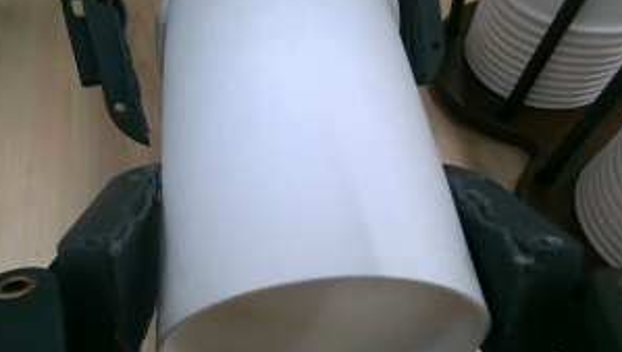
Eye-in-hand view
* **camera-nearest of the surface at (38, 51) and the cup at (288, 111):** cup at (288, 111)
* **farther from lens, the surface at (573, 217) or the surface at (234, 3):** surface at (573, 217)
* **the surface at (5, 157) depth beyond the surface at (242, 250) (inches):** 6.9
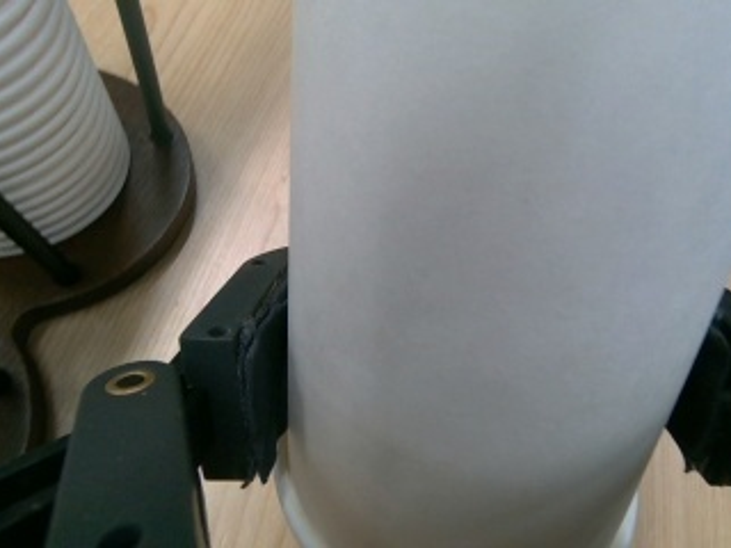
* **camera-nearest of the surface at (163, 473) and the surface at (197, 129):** surface at (163, 473)
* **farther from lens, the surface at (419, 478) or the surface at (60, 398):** surface at (60, 398)
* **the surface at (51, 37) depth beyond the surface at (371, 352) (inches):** 2.9
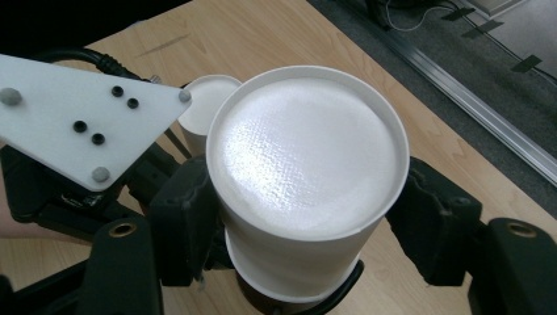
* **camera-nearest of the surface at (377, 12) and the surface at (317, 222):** surface at (317, 222)
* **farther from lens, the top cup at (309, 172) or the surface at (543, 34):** surface at (543, 34)
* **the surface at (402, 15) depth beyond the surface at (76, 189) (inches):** 51.5
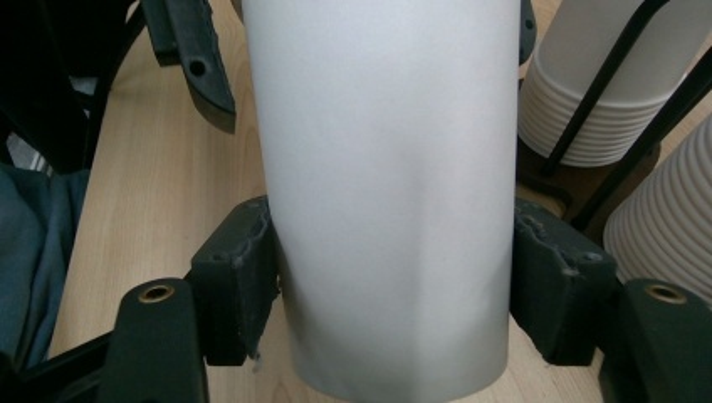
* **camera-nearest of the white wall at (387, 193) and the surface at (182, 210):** white wall at (387, 193)
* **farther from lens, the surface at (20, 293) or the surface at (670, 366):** surface at (20, 293)
